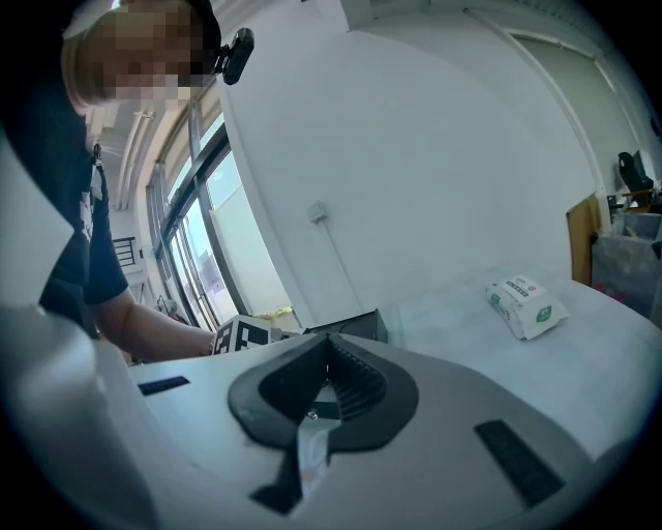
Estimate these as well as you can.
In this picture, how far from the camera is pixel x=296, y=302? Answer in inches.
It's 34.9 in away.
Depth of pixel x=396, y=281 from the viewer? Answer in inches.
Approximately 27.6 in.
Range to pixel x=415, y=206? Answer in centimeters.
That's 62.0 cm.
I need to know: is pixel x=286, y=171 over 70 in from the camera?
No
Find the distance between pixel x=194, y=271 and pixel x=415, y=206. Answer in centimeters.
Best guess: 257.7 cm.
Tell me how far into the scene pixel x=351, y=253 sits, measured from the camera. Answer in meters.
Estimated at 0.750 m.
